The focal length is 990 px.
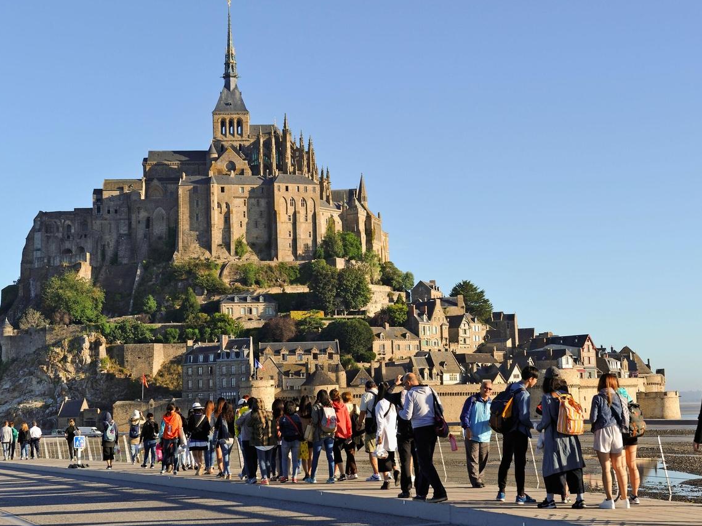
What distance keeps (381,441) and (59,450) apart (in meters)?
19.3

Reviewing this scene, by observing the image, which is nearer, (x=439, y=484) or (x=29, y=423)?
(x=439, y=484)

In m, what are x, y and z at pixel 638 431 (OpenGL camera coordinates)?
(3.39, -1.99, -11.73)

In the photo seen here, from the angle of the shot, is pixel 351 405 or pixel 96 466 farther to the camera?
pixel 96 466

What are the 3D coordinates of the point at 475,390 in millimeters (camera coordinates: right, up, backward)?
(8748, -8950, -69609)

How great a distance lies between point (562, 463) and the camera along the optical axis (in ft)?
38.3

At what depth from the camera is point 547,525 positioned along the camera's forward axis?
10.4 m

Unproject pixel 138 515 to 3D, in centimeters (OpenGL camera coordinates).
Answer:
(-283, -338, -1325)

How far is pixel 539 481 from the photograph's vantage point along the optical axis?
2097 centimetres

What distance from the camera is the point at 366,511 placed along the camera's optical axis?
1301 centimetres

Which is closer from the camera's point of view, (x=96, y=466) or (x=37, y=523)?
(x=37, y=523)

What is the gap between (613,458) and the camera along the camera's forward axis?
11.6 m

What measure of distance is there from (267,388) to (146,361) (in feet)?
42.4

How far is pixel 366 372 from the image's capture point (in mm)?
73394

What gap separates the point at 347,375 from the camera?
73.6 m

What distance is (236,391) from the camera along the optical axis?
71801 millimetres

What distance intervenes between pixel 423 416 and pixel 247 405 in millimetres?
5751

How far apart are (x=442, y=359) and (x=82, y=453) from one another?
39.2 metres

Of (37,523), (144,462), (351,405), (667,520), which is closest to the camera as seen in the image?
(667,520)

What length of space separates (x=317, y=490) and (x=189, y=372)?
61.1 meters

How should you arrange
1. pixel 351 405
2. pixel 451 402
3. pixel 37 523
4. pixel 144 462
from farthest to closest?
pixel 451 402
pixel 144 462
pixel 351 405
pixel 37 523

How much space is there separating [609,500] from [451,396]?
192 feet

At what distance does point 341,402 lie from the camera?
1652 centimetres
